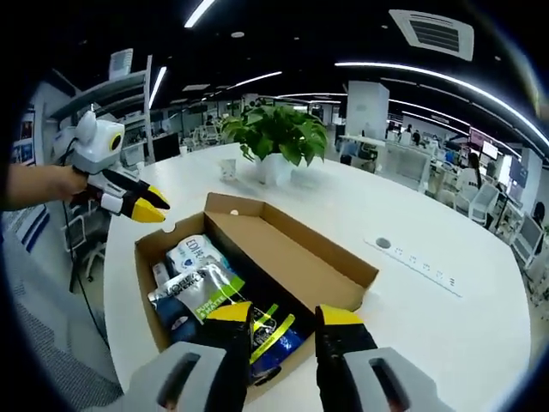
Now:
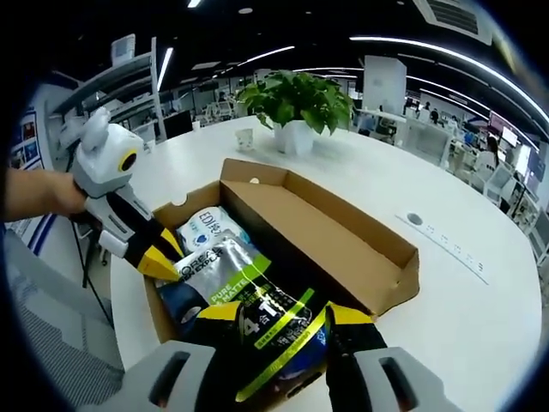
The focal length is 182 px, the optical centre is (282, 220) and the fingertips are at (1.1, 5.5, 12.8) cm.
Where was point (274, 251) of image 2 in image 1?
[247, 274]
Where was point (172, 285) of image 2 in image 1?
[164, 299]
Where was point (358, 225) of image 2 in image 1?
[324, 251]
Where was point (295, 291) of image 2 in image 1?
[263, 305]
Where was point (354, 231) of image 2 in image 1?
[321, 256]
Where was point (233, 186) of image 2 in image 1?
[215, 218]
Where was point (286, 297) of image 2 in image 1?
[256, 310]
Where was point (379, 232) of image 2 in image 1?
[344, 257]
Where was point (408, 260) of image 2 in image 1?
[371, 280]
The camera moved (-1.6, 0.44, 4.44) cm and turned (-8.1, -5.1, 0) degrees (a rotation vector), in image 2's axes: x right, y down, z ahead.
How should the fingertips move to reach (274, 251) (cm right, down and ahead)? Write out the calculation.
Same point in image 1: (247, 274)
Lens distortion: small
Without the rotation = (247, 274) rotated by (8.1, 5.1, 0) degrees = (264, 246)
Shift in x = 264 - 274 = -10 px
Pixels from centre = 264 - 282 = -18 px
Depth = (focal length * move right - pixels from centre * move ahead) / shift = (182 * (-1.6) - (-18) * 4.44) / (-10) = (-291.2 - (-79.92)) / (-10) = -211.28 / (-10) = 21.1 cm
Right of the camera = (x - centre x) * depth / focal length = (274 - 282) * 21.1 / 182 = -0.9 cm
Down from the camera = (y - centre y) * depth / focal length = (251 - 220) * 21.1 / 182 = 3.6 cm
Offset = (right, down, depth) - fingertips = (-0.9, 3.6, 21.1) - (1.1, 5.5, 12.8) = (-2.0, -1.9, 8.3) cm
Between the fingers? no
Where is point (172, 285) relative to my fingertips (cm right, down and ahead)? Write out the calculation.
Same point in image 1: (164, 299)
Lens distortion: too large to triangulate
Depth by eye ~ 15.8 cm
Right of the camera ~ -11.7 cm
Down from the camera ~ 6.9 cm
Offset = (right, down, depth) - fingertips = (-11.7, 6.9, 15.8) - (1.1, 5.5, 12.8) = (-12.8, 1.4, 3.0) cm
Between the fingers? no
